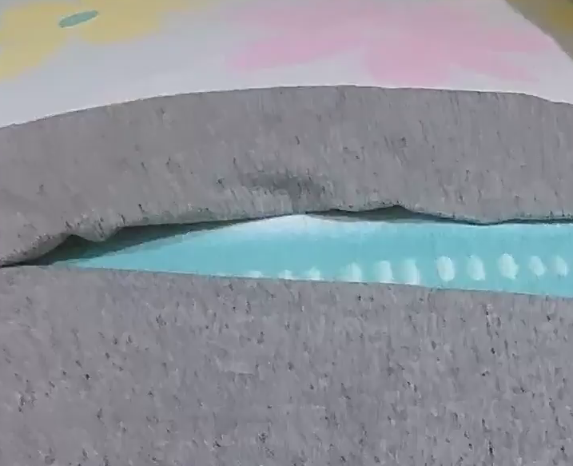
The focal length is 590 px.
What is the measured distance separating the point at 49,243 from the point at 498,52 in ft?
1.48

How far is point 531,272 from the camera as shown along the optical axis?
0.959 ft

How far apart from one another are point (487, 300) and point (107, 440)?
178 millimetres

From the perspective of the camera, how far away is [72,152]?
35.7 centimetres

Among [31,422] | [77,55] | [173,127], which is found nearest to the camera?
[31,422]

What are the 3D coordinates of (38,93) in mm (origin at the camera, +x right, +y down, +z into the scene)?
(-233, -139, 516)

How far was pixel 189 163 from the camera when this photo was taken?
34.2 centimetres

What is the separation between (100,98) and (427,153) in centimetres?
29.4

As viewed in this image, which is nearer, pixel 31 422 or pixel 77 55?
pixel 31 422

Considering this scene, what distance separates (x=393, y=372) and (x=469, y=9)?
0.54m

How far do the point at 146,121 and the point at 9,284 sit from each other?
0.14 metres

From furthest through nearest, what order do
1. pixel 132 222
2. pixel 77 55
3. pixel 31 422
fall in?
1. pixel 77 55
2. pixel 132 222
3. pixel 31 422

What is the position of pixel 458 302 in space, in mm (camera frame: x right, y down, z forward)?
(78, 31, 260)

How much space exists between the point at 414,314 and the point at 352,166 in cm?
11.1

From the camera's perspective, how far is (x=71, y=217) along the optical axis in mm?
311

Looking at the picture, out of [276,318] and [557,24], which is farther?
[557,24]

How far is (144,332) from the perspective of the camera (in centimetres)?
25.7

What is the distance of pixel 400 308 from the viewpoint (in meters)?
0.26

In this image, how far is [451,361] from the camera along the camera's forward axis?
0.24 metres

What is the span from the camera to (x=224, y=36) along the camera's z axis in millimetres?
575

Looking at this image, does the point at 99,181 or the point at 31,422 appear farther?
the point at 99,181

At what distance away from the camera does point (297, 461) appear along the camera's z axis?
0.21 metres

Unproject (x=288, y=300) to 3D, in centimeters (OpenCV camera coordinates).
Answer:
(0.1, 3.0, 26.5)
